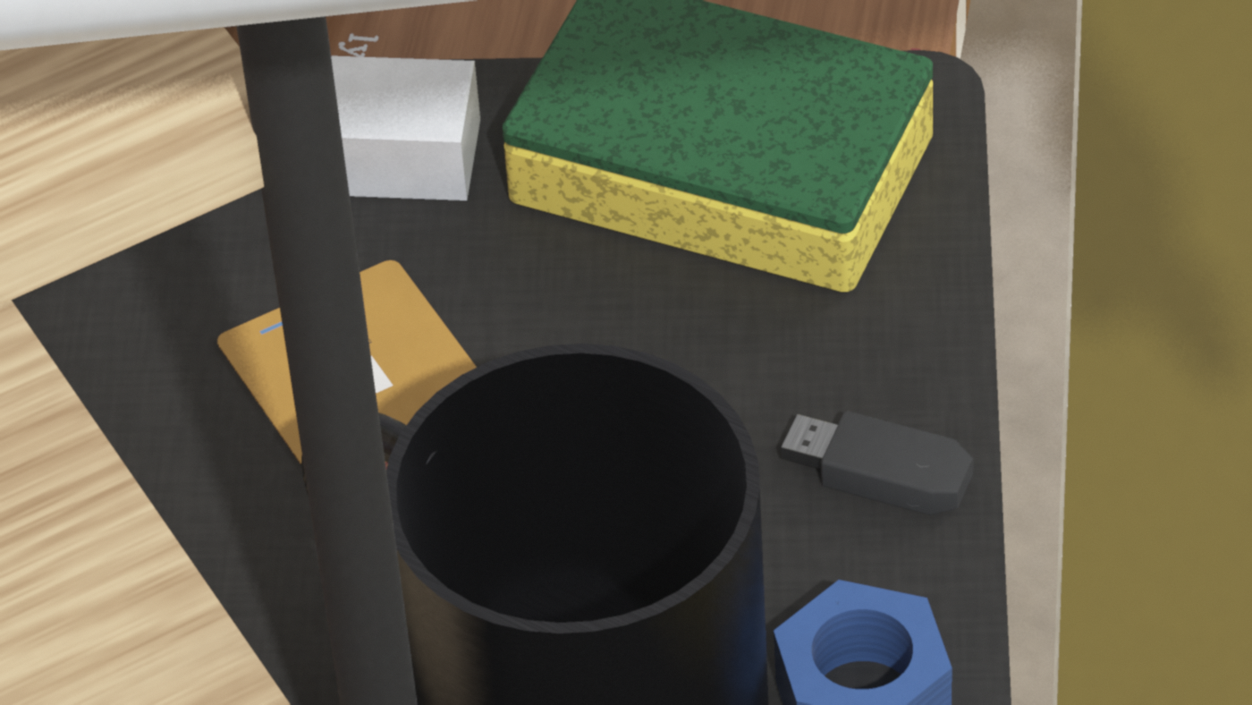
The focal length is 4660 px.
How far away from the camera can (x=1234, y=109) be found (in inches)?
90.49

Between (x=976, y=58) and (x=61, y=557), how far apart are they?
0.615m

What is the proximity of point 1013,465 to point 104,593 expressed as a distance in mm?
761

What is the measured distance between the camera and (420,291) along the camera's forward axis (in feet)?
4.056

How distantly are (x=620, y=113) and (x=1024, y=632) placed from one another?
0.745 metres

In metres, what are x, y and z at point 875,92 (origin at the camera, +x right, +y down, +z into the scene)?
(0.066, -0.069, 1.236)

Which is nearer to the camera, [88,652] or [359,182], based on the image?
[88,652]

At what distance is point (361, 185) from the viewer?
4.121 ft

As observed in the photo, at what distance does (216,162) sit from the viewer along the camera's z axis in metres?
0.905

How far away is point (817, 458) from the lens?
1182mm

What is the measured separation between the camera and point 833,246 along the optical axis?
3.984 ft

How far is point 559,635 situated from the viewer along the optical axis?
3.418 ft

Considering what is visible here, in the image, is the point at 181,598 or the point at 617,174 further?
the point at 617,174

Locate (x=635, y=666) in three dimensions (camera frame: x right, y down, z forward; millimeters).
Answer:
(2, 71, 1054)

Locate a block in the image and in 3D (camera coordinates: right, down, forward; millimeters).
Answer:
[408, 125], at (-58, -60, 1244)

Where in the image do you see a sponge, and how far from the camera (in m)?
[722, 134], 1.228 m

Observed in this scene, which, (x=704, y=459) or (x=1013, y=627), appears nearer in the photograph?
(x=704, y=459)

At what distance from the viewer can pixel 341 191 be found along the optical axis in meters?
0.918

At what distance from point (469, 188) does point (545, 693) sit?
0.237 meters
